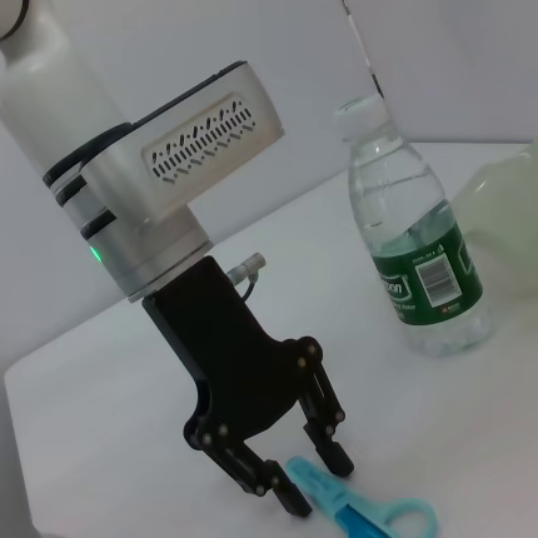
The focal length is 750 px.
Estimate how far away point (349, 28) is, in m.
1.012
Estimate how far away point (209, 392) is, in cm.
39.3
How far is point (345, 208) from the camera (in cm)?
90.1
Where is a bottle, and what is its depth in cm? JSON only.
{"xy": [400, 205], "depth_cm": 47.5}
